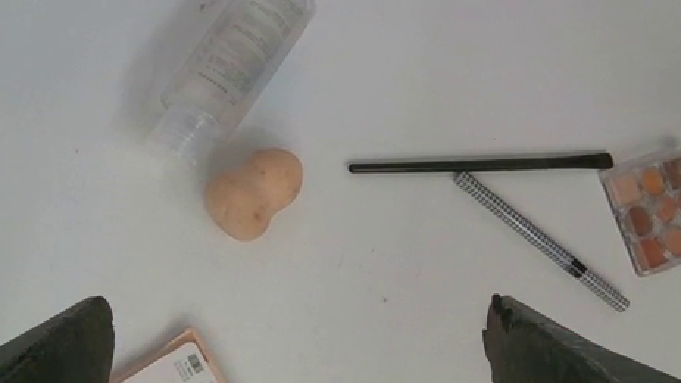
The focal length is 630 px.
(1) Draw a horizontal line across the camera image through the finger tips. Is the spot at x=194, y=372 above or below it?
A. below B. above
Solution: A
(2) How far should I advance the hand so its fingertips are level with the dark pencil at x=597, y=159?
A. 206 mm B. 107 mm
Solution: A
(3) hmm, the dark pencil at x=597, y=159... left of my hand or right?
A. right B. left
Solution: A
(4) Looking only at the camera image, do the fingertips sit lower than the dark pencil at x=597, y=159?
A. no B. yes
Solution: B
